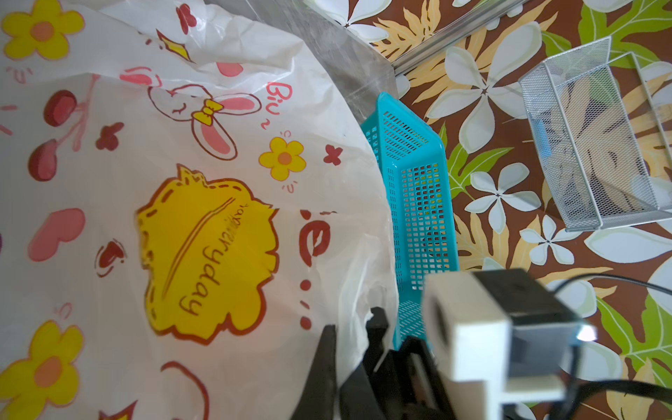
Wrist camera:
greater camera distance (the spot at pixel (534, 154), the spot at pixel (309, 321)): spot at pixel (534, 154)
the spot at pixel (468, 234) camera range (mm): 595
the spot at pixel (539, 149) camera distance (mm): 420
the spot at pixel (310, 147) depth from viewpoint (mm): 177
